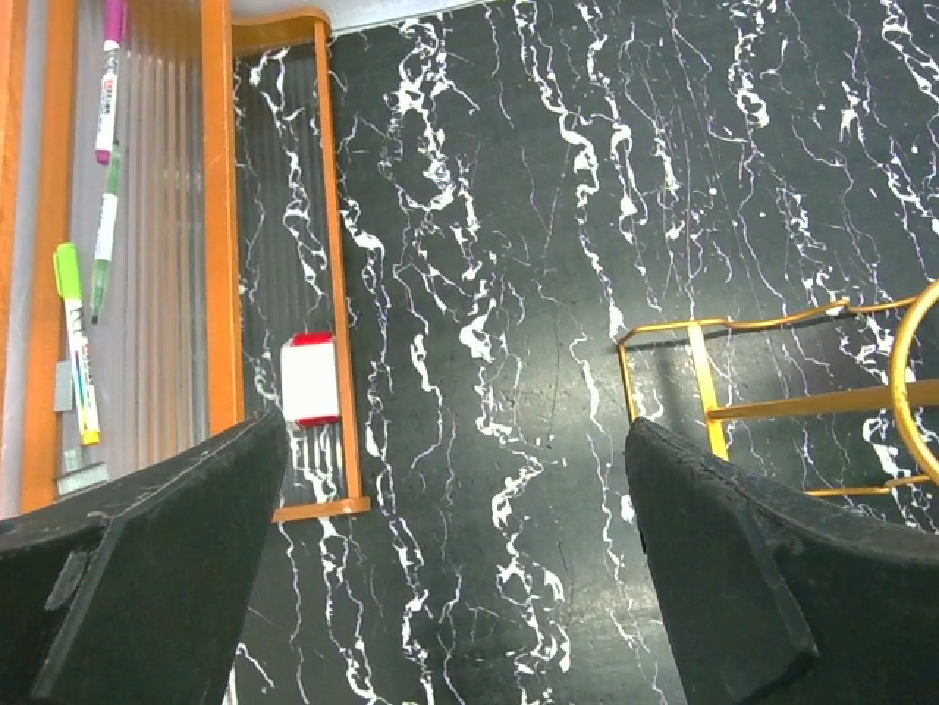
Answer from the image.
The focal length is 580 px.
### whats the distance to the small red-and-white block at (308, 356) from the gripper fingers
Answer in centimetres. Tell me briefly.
37.6cm from the fingertips.

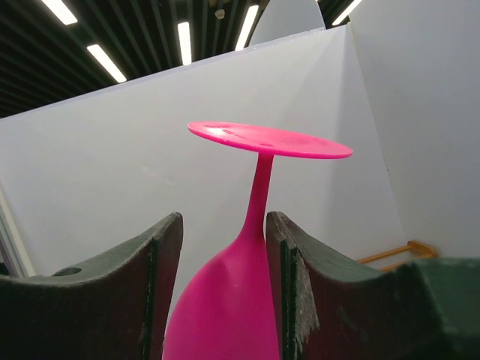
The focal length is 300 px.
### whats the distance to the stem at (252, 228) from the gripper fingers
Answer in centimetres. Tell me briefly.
1.5cm from the fingertips.

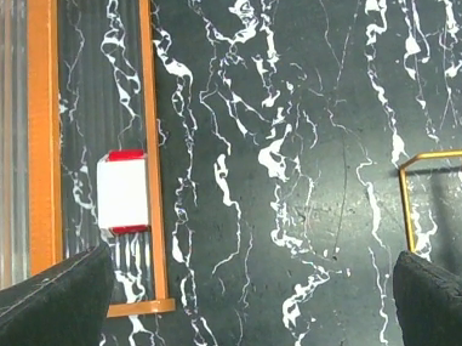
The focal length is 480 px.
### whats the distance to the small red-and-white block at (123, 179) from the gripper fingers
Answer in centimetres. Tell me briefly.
33.6cm from the fingertips.

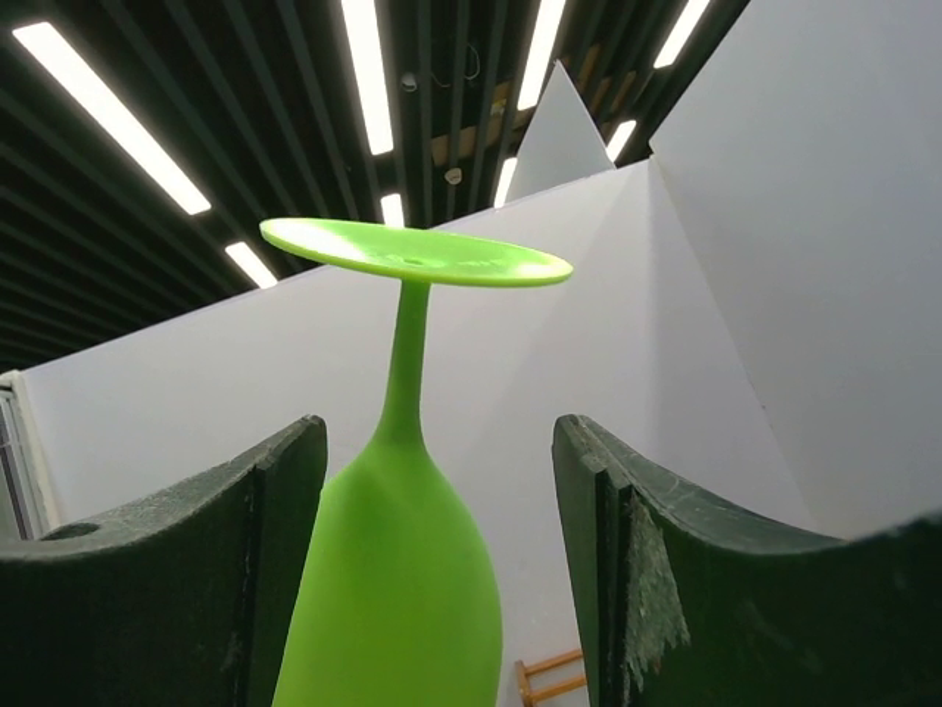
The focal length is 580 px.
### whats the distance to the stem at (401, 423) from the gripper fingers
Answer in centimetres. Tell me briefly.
1.2cm from the fingertips.

